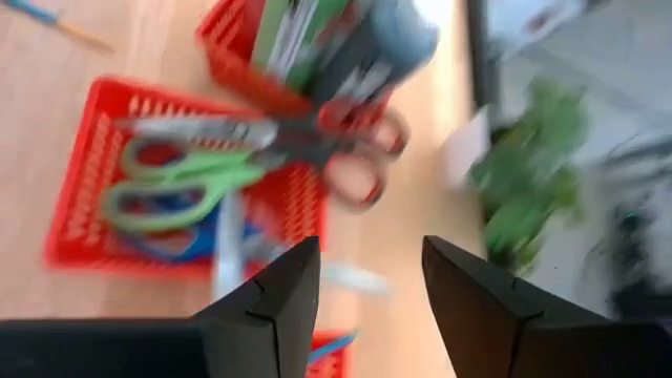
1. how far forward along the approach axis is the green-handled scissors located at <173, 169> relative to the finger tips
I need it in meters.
approx. 0.118 m
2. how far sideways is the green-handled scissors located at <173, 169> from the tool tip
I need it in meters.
left by 0.119 m
